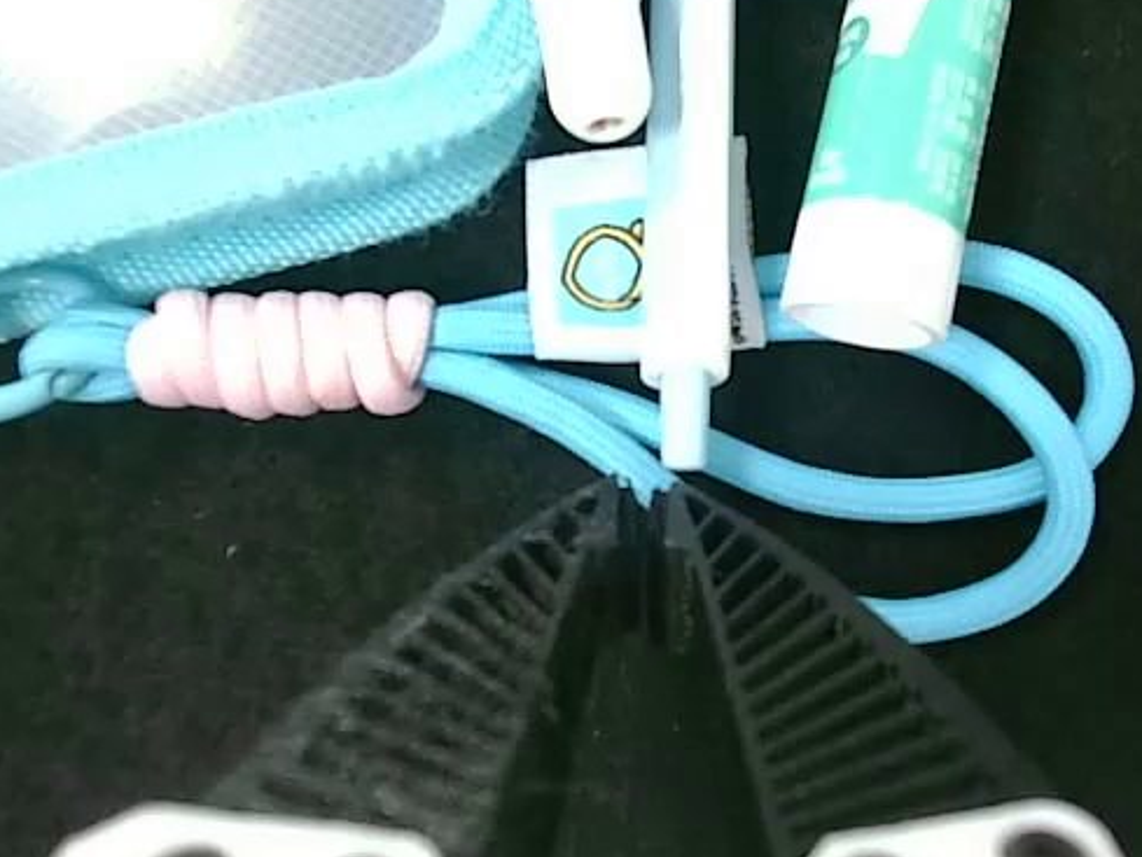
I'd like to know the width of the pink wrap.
Probably around 15 millimeters.
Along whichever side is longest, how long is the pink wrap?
35 millimeters end to end.
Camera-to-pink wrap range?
130 millimeters or so.
